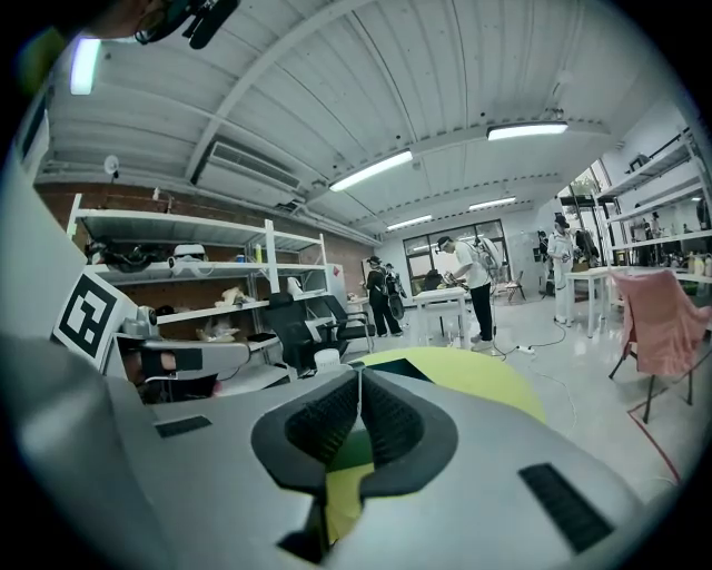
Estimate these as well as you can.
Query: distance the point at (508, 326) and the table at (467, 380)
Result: 115.1 in
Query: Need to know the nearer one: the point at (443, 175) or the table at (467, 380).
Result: the table at (467, 380)
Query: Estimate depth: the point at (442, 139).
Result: 72.7 in
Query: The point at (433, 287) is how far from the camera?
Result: 184.1 in
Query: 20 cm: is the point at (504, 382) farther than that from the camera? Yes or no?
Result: yes
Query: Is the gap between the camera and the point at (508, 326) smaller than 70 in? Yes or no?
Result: no
